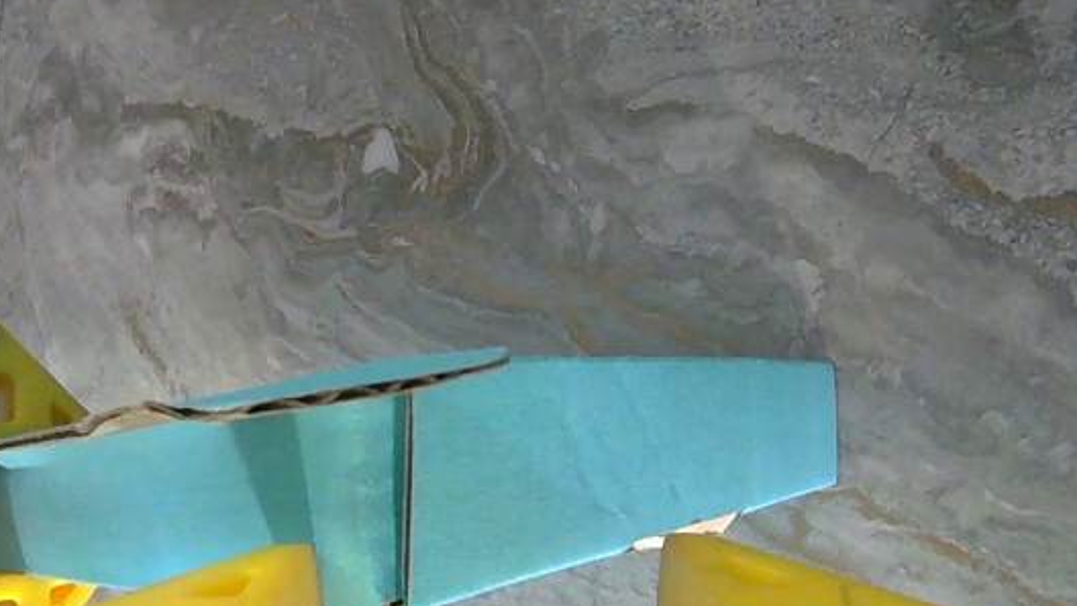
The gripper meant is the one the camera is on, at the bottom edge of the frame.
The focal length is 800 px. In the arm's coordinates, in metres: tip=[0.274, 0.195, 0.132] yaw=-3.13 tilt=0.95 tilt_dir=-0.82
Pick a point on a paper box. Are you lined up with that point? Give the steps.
Paper box: at (449, 478)
Going straight down, the gripper lands at: (854, 505)
Offset right in the image ≈ -0.017 m
Offset up in the image ≈ 0.011 m
Image right, in the arm's axes = (cos(yaw), sin(yaw)) = (cos(-3.13), sin(-3.13)) = (-1.000, -0.012)
Image up, in the arm's axes = (-sin(yaw), cos(yaw)) = (0.012, -1.000)
Move = offset right × image right + offset up × image up = -0.017 × (-1.000, -0.012) + 0.011 × (0.012, -1.000) = (0.017, -0.011) m
New position = tip + move = (0.274, 0.195) + (0.017, -0.011) = (0.291, 0.184) m
Length of the move = √(0.017² + (-0.011)²) = 0.02025 m
Lined up (within 0.02 m)? 0.02025 ≥ 0.02, so no
